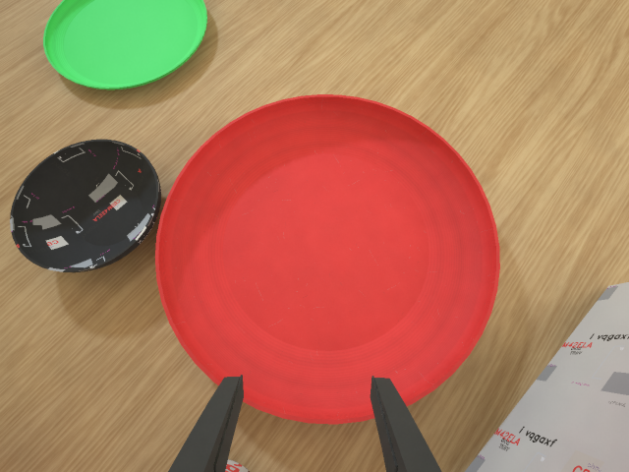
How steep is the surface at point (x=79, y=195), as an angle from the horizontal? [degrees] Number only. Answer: 31
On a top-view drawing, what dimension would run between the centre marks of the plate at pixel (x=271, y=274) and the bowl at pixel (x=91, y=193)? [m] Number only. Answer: 0.189
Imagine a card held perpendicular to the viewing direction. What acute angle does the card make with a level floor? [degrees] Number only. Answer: 19
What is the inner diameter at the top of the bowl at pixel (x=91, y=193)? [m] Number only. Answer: 0.109
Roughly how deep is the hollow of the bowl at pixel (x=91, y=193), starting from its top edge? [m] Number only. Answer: 0.030
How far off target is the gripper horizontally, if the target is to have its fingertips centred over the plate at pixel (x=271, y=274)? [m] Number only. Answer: 0.094
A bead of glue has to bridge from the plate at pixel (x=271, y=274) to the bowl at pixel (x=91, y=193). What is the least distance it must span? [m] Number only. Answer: 0.005
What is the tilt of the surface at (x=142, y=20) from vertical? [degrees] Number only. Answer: 90
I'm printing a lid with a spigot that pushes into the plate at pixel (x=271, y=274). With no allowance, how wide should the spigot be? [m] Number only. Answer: 0.250
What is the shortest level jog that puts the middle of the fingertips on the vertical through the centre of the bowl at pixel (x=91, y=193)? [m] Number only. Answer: 0.213
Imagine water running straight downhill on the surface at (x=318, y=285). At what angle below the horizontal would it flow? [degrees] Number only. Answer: 0
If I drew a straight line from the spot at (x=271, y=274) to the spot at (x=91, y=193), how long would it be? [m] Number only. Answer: 0.179
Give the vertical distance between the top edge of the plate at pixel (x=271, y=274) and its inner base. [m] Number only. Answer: 0.028
